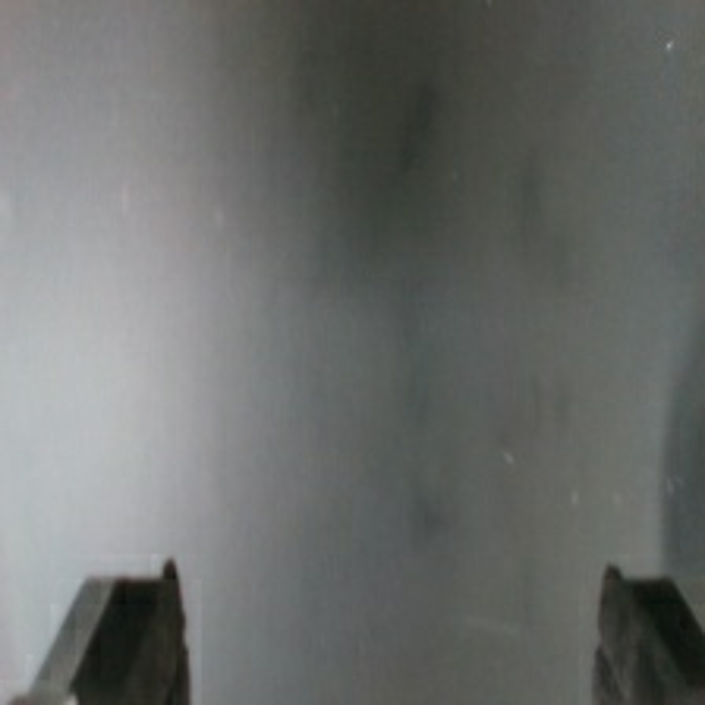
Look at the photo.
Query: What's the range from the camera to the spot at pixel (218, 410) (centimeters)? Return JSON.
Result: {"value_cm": 14.2}
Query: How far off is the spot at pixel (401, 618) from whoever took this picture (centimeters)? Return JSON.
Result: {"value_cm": 15.3}
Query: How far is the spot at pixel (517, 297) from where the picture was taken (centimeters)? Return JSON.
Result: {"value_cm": 13.6}
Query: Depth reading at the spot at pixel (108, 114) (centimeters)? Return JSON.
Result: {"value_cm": 12.9}
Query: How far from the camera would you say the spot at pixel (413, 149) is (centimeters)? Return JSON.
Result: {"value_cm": 13.0}
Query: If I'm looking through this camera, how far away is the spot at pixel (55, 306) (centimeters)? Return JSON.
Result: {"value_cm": 13.7}
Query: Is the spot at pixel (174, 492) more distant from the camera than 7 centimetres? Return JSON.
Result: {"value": true}
